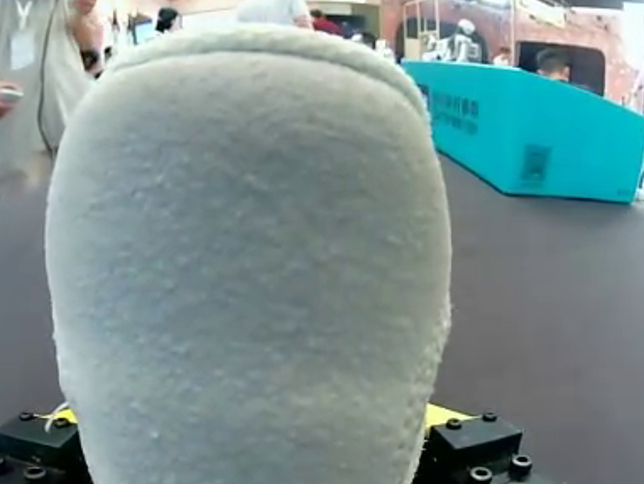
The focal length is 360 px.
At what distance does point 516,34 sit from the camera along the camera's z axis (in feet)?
15.115

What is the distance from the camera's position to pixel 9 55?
57.8 cm

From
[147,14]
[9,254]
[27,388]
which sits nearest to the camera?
[27,388]

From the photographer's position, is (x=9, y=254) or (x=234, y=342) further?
(x=9, y=254)

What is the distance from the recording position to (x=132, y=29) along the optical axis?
12.002 feet

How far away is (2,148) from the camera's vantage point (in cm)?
62.6

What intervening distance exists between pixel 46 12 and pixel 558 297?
3.964 ft

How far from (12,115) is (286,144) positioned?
1.038m

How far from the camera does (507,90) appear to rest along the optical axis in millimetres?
330

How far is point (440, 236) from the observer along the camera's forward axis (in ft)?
0.176

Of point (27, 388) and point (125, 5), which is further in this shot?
point (125, 5)

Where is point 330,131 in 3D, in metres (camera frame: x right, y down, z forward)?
(0.001, -0.014, 0.045)

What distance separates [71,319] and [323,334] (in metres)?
0.038

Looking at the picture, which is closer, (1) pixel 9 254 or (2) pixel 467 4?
(1) pixel 9 254

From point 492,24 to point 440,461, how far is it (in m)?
6.602

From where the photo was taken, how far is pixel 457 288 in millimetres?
210

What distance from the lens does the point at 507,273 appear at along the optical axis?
22.6 centimetres

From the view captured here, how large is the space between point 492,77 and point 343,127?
1.338 ft

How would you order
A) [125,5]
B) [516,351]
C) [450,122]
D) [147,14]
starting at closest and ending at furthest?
[516,351] → [450,122] → [125,5] → [147,14]

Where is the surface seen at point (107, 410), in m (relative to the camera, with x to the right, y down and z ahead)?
(-0.031, 0.025, 0.042)

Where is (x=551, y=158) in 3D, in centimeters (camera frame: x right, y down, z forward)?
(27.5, -10.1, 34.9)

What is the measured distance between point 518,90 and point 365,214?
376 millimetres

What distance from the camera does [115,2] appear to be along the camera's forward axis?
3162 millimetres
